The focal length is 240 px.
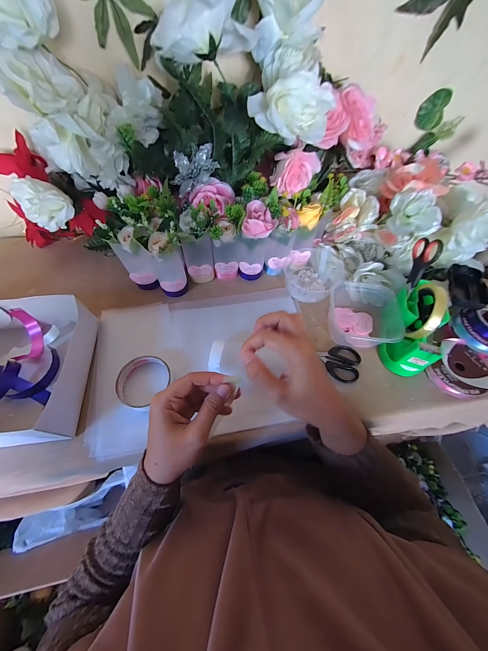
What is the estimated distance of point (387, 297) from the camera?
1.487 ft

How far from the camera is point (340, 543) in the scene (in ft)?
0.760

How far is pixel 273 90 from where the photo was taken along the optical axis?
0.290m

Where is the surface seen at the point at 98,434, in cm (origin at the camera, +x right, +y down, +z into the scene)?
(-21.0, 15.7, 34.3)

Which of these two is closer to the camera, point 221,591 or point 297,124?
point 221,591

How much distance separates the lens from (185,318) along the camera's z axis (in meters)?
0.446

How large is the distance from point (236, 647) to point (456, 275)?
0.609 m

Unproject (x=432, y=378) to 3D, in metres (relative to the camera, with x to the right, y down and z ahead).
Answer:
(0.319, 0.090, 0.402)

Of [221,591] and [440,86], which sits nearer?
[221,591]

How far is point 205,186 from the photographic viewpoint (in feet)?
1.341

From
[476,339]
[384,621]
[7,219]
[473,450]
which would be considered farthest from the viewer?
[473,450]

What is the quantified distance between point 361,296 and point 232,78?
1.424 ft

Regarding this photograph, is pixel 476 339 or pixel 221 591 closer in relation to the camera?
pixel 221 591

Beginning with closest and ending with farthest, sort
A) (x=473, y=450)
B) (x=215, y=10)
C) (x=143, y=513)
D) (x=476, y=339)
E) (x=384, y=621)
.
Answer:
(x=384, y=621) < (x=143, y=513) < (x=215, y=10) < (x=476, y=339) < (x=473, y=450)

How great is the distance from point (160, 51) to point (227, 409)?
1.394 feet

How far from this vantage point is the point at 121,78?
12.95 inches

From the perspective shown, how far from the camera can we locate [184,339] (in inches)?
16.78

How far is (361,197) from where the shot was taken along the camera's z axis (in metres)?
0.454

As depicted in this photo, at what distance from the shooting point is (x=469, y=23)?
0.374 metres

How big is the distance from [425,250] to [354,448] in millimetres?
323

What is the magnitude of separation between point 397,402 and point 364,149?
0.447m

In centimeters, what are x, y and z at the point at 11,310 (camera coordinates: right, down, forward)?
(-37.9, -2.4, 38.6)

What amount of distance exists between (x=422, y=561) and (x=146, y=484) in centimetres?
25.7
